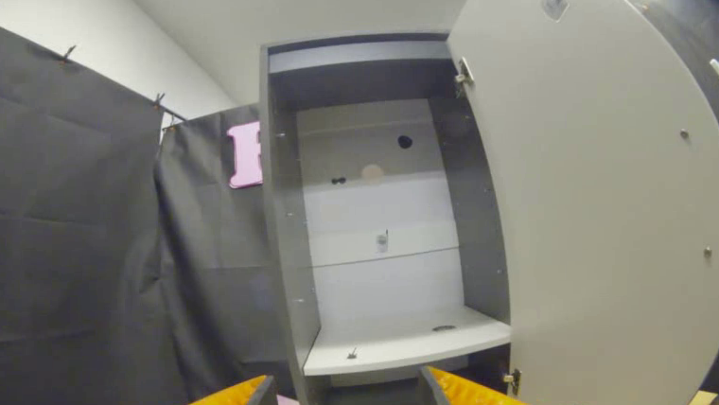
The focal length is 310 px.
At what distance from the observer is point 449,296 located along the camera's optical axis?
22.17 inches

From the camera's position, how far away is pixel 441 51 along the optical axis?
1.444 feet

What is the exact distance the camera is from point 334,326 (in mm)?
508

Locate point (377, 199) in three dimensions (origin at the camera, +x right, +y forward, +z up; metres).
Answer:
(0.035, 0.596, 0.008)

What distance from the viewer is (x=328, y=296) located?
0.550m

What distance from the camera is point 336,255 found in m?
0.568

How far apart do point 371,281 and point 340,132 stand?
0.348 metres

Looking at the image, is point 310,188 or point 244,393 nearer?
point 244,393

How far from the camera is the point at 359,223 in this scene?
1.915 ft

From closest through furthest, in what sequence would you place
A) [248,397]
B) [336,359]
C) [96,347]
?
[248,397] < [336,359] < [96,347]

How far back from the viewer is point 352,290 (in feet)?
1.823

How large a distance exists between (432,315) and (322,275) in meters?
0.225

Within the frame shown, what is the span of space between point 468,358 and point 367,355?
29.6 cm

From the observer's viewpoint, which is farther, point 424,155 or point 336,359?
point 424,155

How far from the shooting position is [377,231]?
583 millimetres

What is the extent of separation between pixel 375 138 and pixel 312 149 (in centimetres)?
13.2

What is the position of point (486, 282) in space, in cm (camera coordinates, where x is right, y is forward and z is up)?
(20.3, 43.4, -14.0)

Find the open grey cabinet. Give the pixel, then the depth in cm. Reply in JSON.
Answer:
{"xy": [387, 250], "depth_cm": 57.6}
